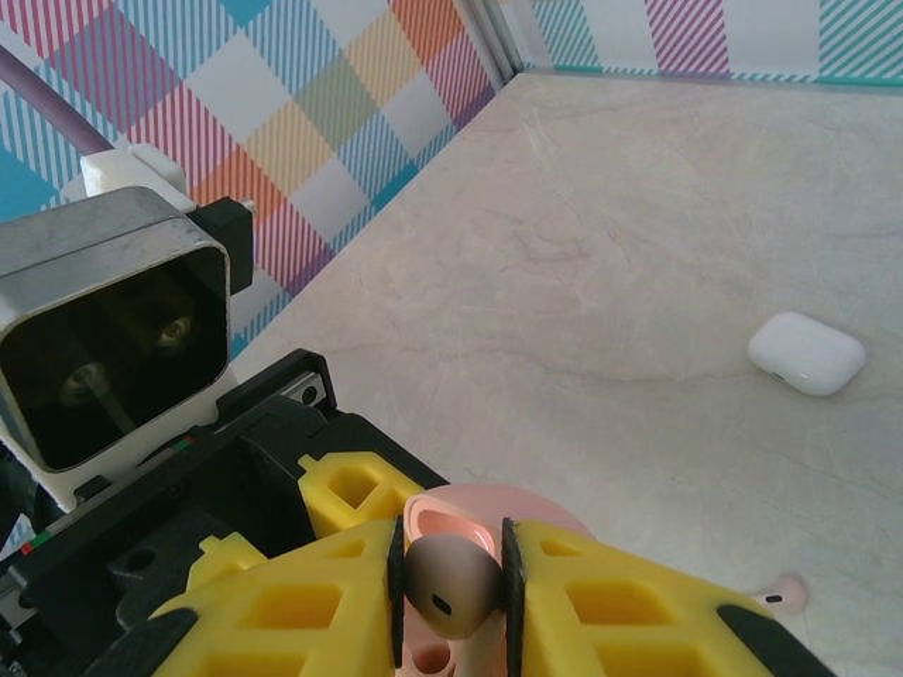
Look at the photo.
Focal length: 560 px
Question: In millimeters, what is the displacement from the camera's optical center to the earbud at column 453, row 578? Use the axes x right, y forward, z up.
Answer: [1, 88, -38]

